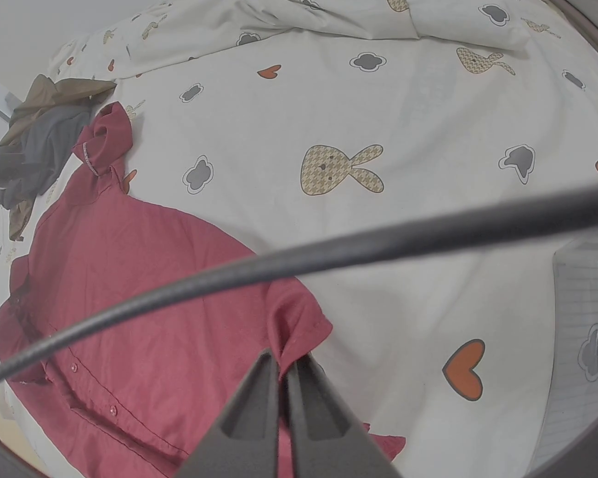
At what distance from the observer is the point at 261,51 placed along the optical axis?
0.330m

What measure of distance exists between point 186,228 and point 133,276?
8.3 centimetres

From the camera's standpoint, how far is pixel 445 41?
244 mm

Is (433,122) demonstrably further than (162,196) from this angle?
No

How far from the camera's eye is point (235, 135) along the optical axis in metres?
0.267

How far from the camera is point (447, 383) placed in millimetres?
141

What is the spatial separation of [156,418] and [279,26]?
570 mm

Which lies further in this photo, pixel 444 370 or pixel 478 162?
pixel 478 162

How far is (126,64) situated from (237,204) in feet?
2.284

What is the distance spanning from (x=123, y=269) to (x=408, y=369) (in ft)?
0.948

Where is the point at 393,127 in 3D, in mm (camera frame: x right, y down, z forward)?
(97, -111, 219)

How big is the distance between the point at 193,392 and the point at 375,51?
1.463 ft

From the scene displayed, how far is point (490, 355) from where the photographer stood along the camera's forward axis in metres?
0.139

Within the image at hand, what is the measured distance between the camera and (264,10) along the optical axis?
298 mm

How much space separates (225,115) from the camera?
28.5cm

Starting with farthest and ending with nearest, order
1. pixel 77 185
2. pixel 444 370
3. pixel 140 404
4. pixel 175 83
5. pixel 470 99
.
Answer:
pixel 175 83, pixel 77 185, pixel 470 99, pixel 140 404, pixel 444 370

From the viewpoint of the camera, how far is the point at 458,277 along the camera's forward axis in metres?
0.162

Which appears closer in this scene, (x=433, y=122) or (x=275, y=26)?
(x=433, y=122)

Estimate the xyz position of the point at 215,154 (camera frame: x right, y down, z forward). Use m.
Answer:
(-0.099, -0.101, 0.264)

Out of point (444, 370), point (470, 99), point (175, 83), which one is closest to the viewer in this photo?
point (444, 370)

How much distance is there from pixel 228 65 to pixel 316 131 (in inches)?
9.76

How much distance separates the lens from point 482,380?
0.442 feet

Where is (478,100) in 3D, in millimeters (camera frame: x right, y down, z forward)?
(203, -150, 204)
